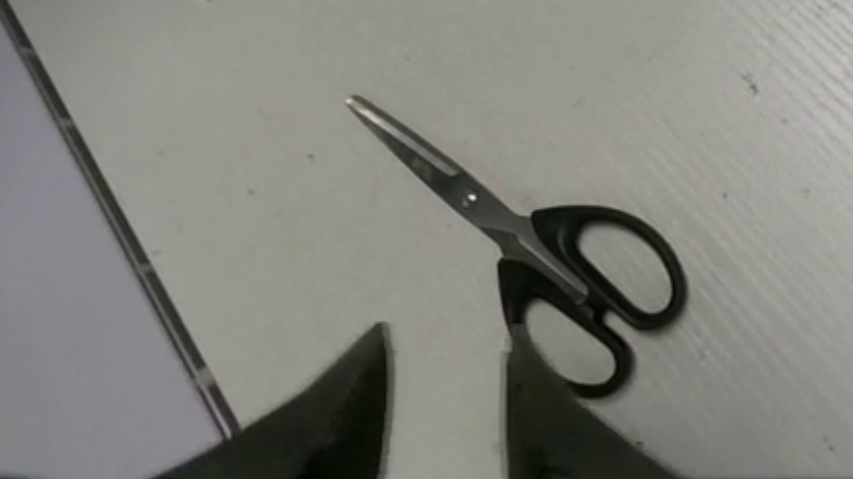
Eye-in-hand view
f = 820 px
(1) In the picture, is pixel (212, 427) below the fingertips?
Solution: yes
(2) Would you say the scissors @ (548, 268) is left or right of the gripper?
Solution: right
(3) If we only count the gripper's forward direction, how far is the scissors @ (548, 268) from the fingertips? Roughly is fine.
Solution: 4 inches
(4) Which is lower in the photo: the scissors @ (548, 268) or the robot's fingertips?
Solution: the robot's fingertips
